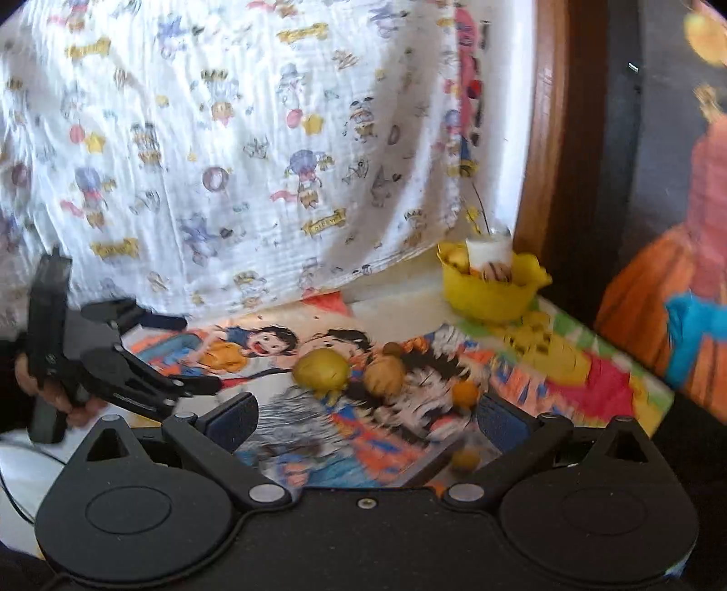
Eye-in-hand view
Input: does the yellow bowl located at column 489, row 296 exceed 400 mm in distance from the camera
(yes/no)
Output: yes
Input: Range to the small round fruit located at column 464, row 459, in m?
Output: 0.317 m
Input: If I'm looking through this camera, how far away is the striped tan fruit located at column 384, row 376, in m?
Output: 0.401 m
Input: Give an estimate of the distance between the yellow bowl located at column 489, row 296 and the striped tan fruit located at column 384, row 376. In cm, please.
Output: 24.4 cm
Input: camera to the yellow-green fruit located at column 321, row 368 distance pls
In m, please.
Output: 0.398 m
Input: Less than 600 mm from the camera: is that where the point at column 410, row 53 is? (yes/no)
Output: yes
